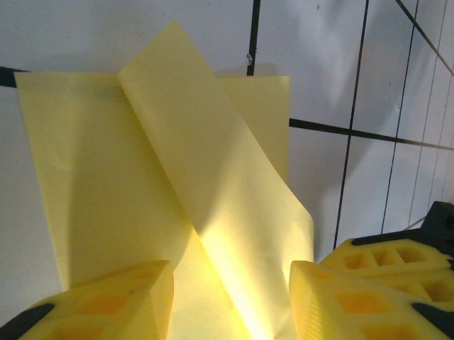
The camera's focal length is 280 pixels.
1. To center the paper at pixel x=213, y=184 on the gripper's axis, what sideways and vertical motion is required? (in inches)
left 0.2 / up 1.0
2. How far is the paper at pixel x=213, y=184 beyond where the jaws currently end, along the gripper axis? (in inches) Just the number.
0.6
